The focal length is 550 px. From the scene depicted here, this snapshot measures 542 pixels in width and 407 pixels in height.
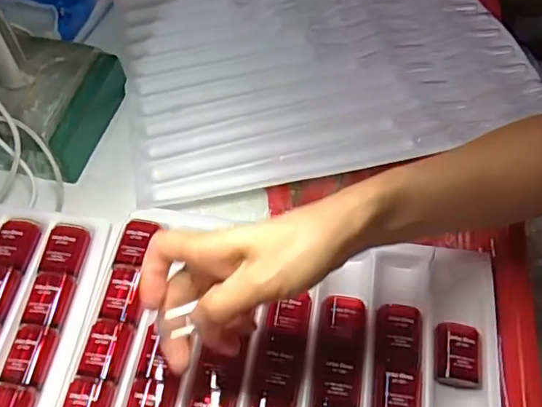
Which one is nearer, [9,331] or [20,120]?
[9,331]

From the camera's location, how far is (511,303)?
42.5 centimetres

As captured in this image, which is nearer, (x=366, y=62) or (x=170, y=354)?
(x=170, y=354)

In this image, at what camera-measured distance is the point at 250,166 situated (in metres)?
0.49

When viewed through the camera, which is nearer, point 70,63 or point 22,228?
point 22,228

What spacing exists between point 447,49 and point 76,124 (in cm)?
36.2

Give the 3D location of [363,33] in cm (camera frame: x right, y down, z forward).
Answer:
(9.7, -17.7, 57.6)

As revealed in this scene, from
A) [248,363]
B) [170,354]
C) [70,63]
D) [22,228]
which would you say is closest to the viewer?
[170,354]

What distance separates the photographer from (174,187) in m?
0.48

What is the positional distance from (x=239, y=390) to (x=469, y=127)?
0.30 m

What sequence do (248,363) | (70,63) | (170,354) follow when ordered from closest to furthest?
1. (170,354)
2. (248,363)
3. (70,63)

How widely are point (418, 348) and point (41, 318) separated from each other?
0.901 ft

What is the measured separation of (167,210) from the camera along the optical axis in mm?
465

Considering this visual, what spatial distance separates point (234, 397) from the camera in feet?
1.22

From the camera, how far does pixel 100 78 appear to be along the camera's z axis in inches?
20.77

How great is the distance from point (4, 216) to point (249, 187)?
0.20 m

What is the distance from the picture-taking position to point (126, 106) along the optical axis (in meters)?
0.54

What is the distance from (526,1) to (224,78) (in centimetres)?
89.3

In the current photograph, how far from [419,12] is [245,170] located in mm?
269

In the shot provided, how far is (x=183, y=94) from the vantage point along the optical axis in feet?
1.81

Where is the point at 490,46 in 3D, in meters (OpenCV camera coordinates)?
(0.220, -0.156, 0.549)

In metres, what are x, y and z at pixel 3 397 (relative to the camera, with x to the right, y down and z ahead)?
(-0.182, 0.133, 0.381)

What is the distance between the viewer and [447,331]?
0.39 meters
